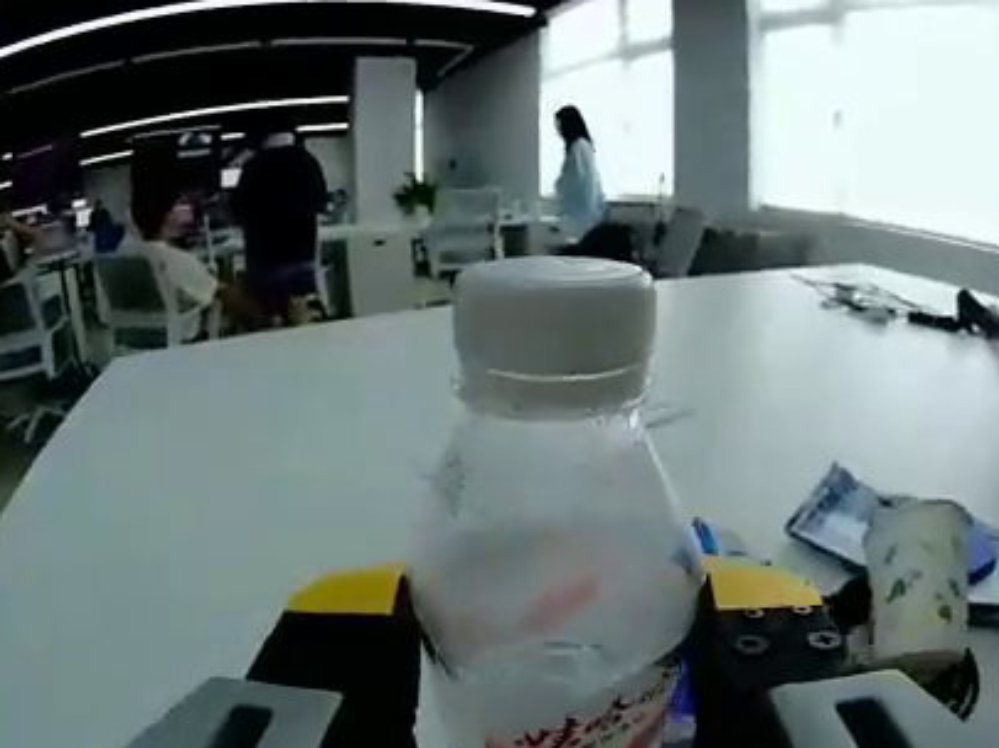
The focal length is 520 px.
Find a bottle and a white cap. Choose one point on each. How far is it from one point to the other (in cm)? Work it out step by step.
Bottle: pixel (559, 569), depth ≈ 7.6 cm
White cap: pixel (552, 330), depth ≈ 7.0 cm
Difference across the image ≈ 3.7 cm
Depth difference = 7.6 − 7.0 = 0.6 cm
Total distance = √(difference across the image² + depth difference²) = √(3.7² + 0.6²) = 3.7 cm
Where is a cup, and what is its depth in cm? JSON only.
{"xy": [914, 545], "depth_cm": 19.9}
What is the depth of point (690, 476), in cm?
41.5
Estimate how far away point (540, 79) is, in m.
4.348
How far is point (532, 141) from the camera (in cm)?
459.1
